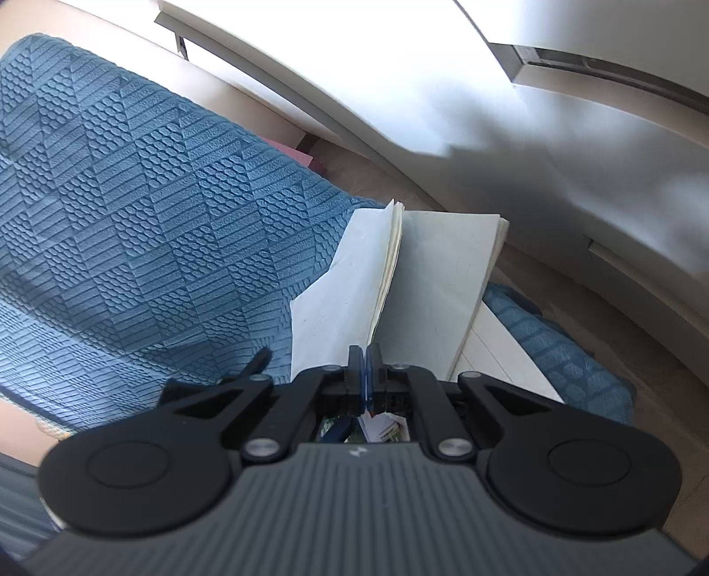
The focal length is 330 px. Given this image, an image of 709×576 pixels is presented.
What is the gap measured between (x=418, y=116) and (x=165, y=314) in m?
0.387

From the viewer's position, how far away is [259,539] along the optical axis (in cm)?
3.3

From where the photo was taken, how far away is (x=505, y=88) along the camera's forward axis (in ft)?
0.490

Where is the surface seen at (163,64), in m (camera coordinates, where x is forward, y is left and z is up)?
(0.954, 0.793, 0.851)

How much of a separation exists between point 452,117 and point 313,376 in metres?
0.227

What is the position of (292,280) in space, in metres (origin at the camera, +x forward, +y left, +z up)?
(0.417, 0.086, -0.008)

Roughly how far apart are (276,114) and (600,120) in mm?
1441

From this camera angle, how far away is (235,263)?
391mm

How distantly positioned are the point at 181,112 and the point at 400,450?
0.359 meters

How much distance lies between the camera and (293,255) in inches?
16.25

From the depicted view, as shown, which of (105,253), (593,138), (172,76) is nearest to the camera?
(593,138)

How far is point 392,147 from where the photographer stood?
0.431 meters

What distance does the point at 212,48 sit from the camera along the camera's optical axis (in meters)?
0.328

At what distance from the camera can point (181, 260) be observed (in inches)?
14.22

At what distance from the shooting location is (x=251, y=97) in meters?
1.227

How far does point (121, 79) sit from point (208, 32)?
0.428 feet

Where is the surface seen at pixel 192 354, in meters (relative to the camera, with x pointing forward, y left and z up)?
(0.421, 0.240, -0.115)

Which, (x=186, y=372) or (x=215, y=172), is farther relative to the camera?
(x=186, y=372)

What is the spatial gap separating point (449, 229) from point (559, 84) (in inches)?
6.03

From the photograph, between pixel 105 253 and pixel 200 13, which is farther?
pixel 105 253

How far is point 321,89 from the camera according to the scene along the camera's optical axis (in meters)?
0.342

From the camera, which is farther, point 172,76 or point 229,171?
point 172,76

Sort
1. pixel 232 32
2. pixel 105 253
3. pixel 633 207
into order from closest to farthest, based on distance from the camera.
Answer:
pixel 633 207 → pixel 232 32 → pixel 105 253
